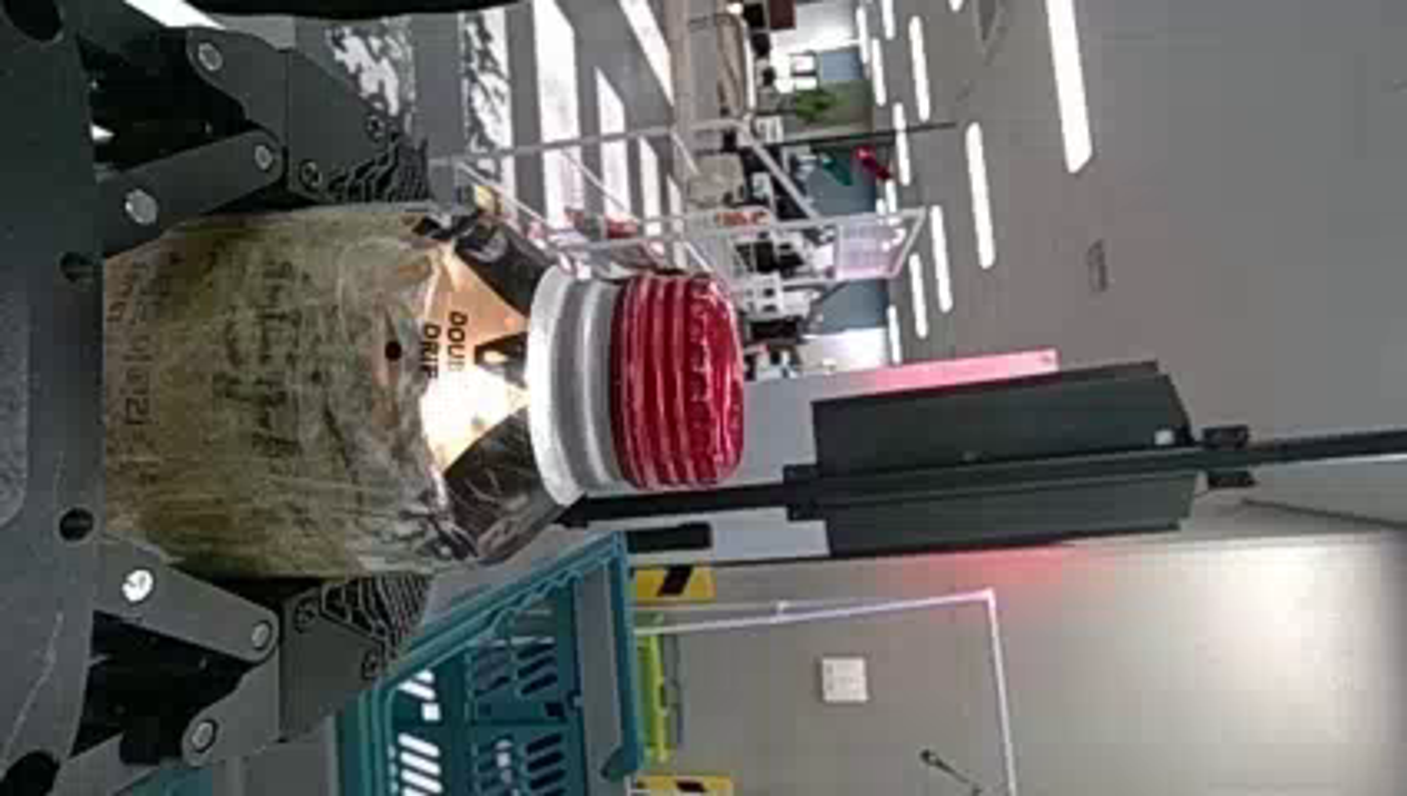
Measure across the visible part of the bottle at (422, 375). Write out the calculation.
Real size ≈ 7.0 cm
Edge pixels: (418, 209), (428, 570)
Size in the image = √((428 − 418)² + (570 − 209)²) = 361 px
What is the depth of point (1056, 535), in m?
1.473
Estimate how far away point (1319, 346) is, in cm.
229.4
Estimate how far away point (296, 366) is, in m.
0.126
